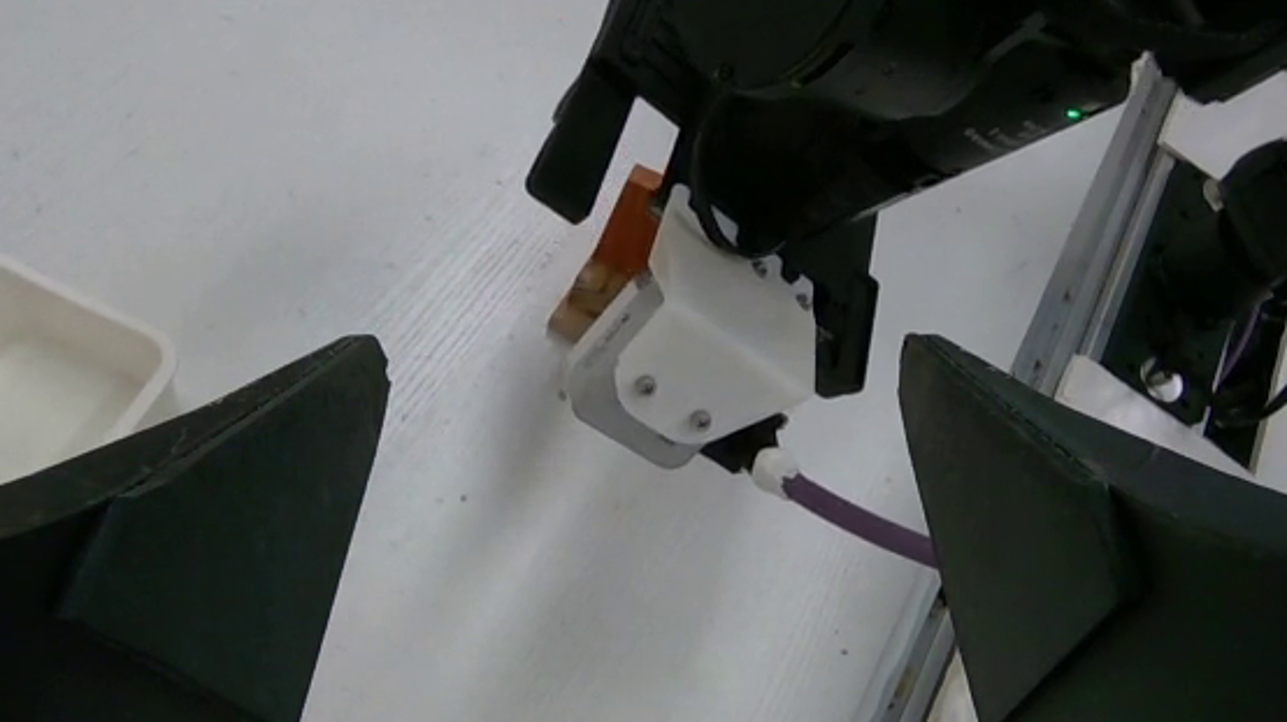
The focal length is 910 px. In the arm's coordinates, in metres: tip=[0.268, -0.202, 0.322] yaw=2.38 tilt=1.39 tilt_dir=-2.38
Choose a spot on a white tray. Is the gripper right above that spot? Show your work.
White tray: at (15, 372)
Where the gripper would land: (495, 603)
Error right in the picture ≈ -0.221 m
Error up in the picture ≈ 0.090 m
Picture right, in the arm's axes = (cos(yaw), sin(yaw)) = (cos(2.38), sin(2.38)) = (-0.724, 0.690)
Picture up, in the arm's axes = (-sin(yaw), cos(yaw)) = (-0.690, -0.724)
Move = error right × picture right + error up × picture up = -0.221 × (-0.724, 0.690) + 0.090 × (-0.690, -0.724) = (0.098, -0.218) m
Goal = tip + move = (0.268, -0.202) + (0.098, -0.218) = (0.366, -0.420) m
Length of the move = √(0.098² + (-0.218)²) = 0.239 m
Lined up (within 0.02 m)? 0.239 ≥ 0.02, so no
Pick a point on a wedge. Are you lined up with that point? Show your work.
Wedge: at (626, 233)
Where the gripper would land: (495, 603)
Error right in the picture ≈ 0.040 m
Error up in the picture ≈ 0.149 m
Picture right, in the arm's axes = (cos(yaw), sin(yaw)) = (cos(2.38), sin(2.38)) = (-0.724, 0.690)
Picture up, in the arm's axes = (-sin(yaw), cos(yaw)) = (-0.690, -0.724)
Move = error right × picture right + error up × picture up = 0.040 × (-0.724, 0.690) + 0.149 × (-0.690, -0.724) = (-0.132, -0.080) m
Goal = tip + move = (0.268, -0.202) + (-0.132, -0.080) = (0.136, -0.282) m
Length of the move = √((-0.132)² + (-0.080)²) = 0.154 m
Lined up (within 0.02 m)? 0.154 ≥ 0.02, so no
